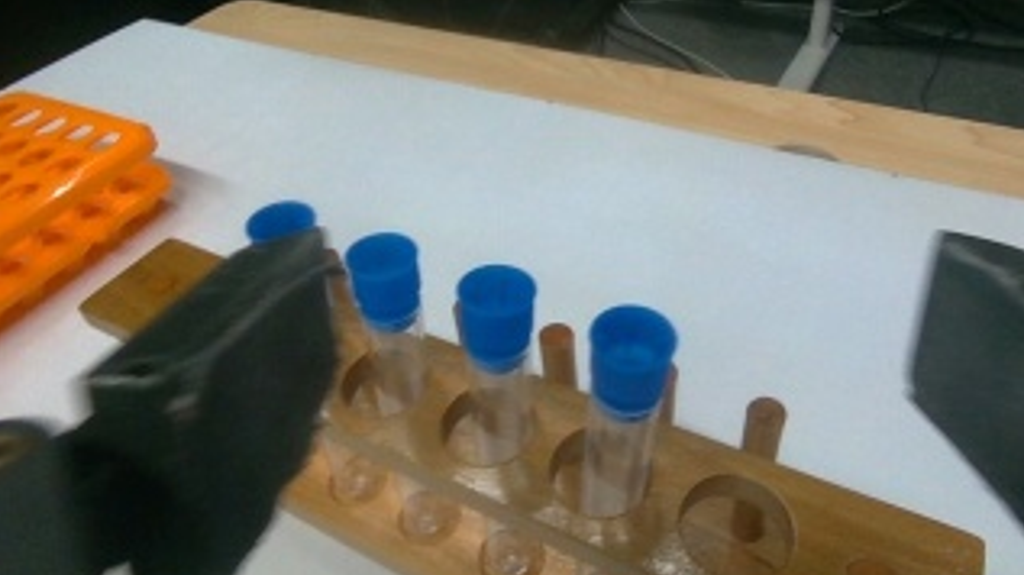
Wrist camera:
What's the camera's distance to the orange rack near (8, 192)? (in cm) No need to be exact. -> About 33 cm.
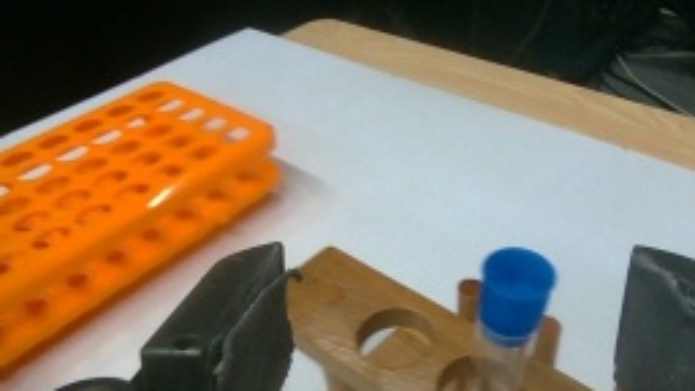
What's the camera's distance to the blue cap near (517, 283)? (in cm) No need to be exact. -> About 13 cm.
